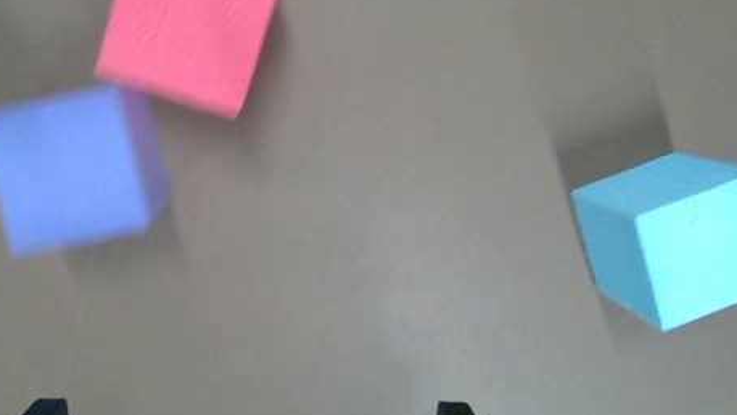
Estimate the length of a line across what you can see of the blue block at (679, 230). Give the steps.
True span ≈ 8.4 cm
Edges: (654, 159), (710, 313)
Span in the image = √((710 − 654)² + (313 − 159)²) = 164 px
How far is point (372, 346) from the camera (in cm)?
35.0
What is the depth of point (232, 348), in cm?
34.6
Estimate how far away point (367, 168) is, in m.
0.328
